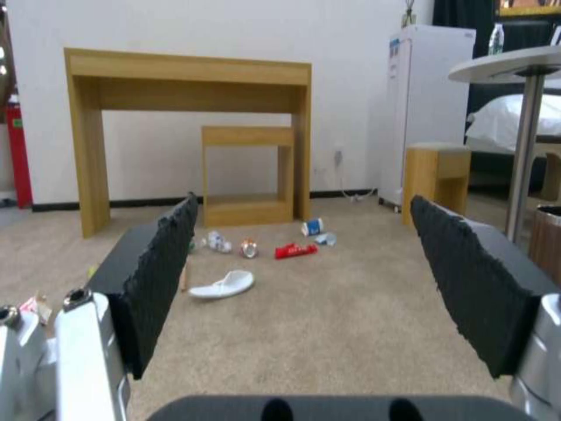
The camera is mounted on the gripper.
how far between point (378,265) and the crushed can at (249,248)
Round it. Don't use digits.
sixty-one centimetres

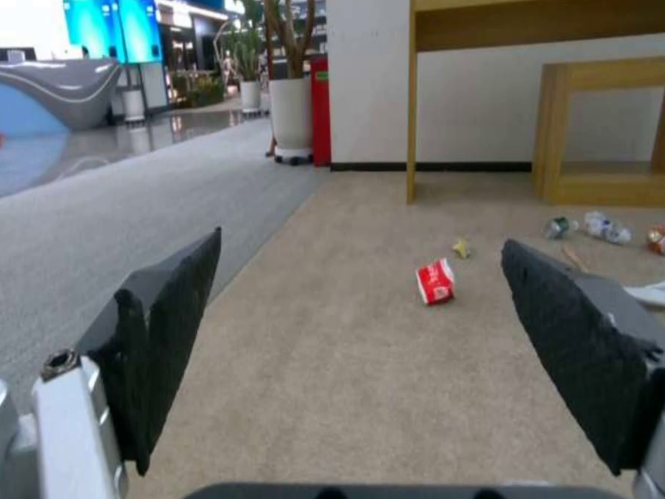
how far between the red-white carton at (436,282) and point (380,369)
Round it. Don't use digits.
thirty-three centimetres

